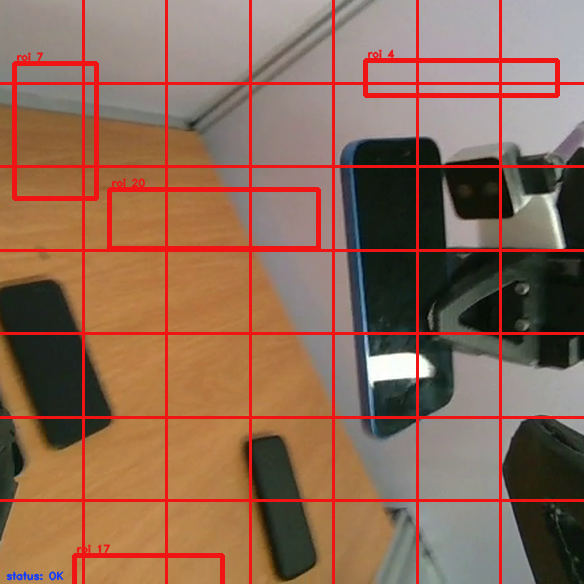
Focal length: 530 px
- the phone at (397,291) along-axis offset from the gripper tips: 15 centimeters
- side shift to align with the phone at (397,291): Right 6 centimeters
